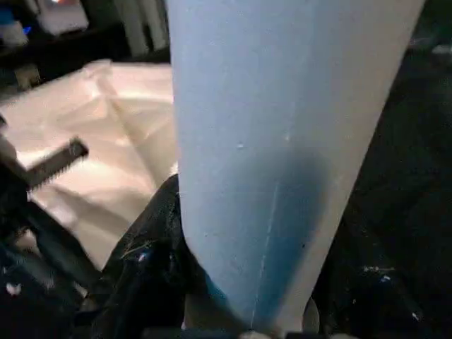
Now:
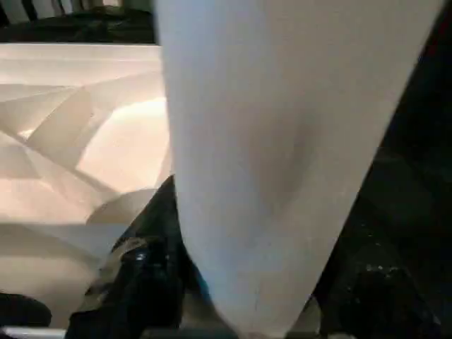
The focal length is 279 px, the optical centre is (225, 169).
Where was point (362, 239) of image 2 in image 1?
on the gripper
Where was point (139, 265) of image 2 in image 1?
on the gripper
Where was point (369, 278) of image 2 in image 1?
on the gripper
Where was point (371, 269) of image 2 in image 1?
on the gripper
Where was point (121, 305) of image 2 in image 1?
on the gripper
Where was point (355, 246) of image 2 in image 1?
on the gripper
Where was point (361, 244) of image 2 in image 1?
on the gripper
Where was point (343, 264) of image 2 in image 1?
on the gripper
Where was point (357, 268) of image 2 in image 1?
on the gripper
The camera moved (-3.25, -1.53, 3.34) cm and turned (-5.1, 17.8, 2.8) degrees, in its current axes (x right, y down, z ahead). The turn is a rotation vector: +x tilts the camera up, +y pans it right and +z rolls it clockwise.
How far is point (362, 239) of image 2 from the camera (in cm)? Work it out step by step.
Same point in image 1: it moves with the camera, so can't triangulate
Depth ≈ 7.1 cm
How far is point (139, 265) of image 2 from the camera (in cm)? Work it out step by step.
Same point in image 1: it moves with the camera, so can't triangulate
Depth ≈ 6.0 cm
